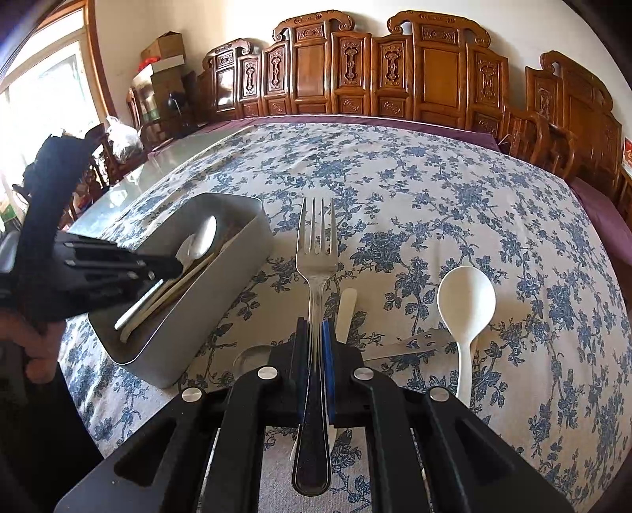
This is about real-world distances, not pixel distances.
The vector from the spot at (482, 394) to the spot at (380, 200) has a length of 0.261 m.
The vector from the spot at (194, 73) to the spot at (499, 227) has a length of 2.292 m.
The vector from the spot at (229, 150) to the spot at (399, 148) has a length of 0.415 m.
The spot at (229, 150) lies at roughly 0.553 m from the camera.
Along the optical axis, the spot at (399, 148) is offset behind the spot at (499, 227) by 0.186 m.
